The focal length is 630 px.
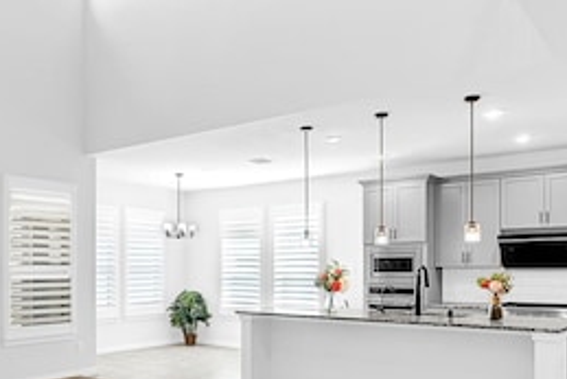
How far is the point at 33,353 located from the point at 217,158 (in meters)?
3.34

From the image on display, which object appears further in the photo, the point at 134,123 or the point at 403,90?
the point at 134,123

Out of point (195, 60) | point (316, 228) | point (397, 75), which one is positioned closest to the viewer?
point (397, 75)

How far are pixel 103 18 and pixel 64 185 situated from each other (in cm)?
202

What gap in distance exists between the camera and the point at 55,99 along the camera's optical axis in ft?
23.8

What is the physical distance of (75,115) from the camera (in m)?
7.48

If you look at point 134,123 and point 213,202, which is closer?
point 134,123

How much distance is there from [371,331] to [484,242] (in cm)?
289

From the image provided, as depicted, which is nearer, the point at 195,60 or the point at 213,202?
the point at 195,60

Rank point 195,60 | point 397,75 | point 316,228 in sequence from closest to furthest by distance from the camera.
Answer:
point 397,75
point 195,60
point 316,228

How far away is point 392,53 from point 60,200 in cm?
405

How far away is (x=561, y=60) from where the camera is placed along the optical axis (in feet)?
16.0

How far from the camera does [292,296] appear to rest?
9979 mm

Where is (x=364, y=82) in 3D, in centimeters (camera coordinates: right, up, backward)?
(63, 86, -556)

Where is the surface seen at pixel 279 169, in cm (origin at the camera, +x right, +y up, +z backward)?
(-11, 24, -918)

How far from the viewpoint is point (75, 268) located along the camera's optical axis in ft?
23.9

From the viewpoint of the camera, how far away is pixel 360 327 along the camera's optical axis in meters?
5.80

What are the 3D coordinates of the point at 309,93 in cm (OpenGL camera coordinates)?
(19, 82, -585)

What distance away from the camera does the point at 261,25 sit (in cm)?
622

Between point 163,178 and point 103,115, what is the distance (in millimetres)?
2495

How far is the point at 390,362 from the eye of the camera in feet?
18.3

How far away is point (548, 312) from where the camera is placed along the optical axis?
7.28 m

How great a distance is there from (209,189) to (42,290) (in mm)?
4621
